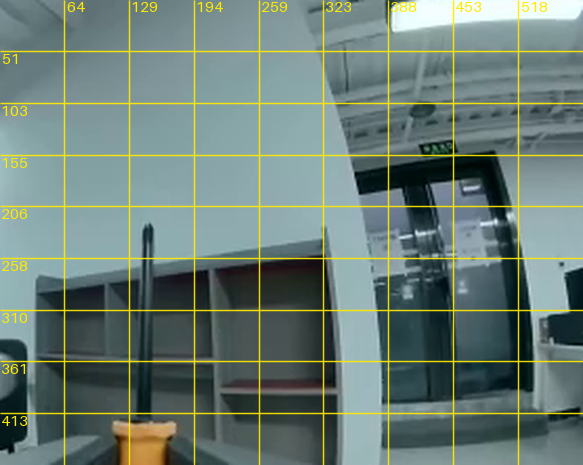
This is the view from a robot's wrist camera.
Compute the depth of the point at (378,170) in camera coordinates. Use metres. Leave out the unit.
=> 3.67
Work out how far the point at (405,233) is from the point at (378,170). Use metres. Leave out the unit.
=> 0.72
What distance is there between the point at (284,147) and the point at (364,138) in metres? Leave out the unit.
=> 2.64
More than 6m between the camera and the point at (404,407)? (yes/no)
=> no
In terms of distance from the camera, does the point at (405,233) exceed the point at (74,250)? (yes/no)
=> yes
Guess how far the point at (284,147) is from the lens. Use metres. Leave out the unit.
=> 0.89
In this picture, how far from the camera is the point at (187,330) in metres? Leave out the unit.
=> 0.78
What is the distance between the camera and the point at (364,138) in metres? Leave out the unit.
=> 3.32
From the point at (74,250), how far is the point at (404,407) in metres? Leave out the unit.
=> 3.22
